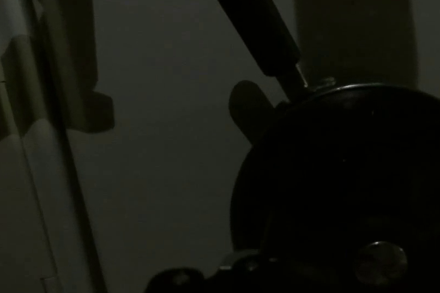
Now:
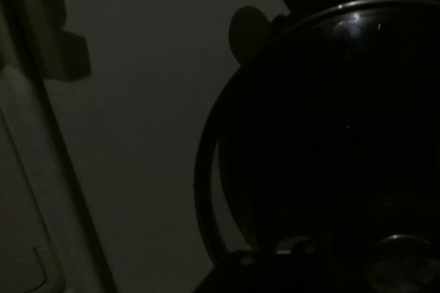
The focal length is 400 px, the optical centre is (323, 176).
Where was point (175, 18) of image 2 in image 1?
[188, 87]
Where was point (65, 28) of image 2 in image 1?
[95, 89]
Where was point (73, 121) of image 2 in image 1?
[90, 167]
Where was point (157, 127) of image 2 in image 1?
[165, 175]
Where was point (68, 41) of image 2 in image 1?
[93, 101]
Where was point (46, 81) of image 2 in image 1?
[69, 131]
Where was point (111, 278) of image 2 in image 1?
out of view
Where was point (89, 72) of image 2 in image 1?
[112, 125]
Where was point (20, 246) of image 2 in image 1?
[28, 276]
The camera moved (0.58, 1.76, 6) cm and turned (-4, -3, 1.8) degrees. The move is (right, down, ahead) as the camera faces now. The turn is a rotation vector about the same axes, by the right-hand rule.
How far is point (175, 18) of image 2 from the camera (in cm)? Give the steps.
Same point in image 1: (188, 87)
Lens distortion: small
Corrected for the turn = (188, 87) rotated by (4, 3, -1.8) degrees = (206, 63)
Parallax in y = 63 − 18 = 45 px
Pixels from centre = 63 − 176 = -113 px
Depth = (focal length × move down − pixels from centre × move ahead) ÷ parallax = (400 × 1.76 − (-113) × 6) ÷ 45 = (704 − (-678)) ÷ 45 = 1382 ÷ 45 = 30.7 cm
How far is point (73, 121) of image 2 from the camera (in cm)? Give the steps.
Same point in image 1: (90, 167)
Lens distortion: small
Corrected for the turn = (90, 167) rotated by (4, 3, -1.8) degrees = (116, 146)
Parallax in x = 116 − 73 = 43 px
Pixels from centre = 116 − 323 = -207 px
Depth = (focal length × move right − pixels from centre × move ahead) ÷ parallax = (400 × 0.58 − (-207) × 6) ÷ 43 = (232 − (-1242)) ÷ 43 = 1474 ÷ 43 = 34.3 cm
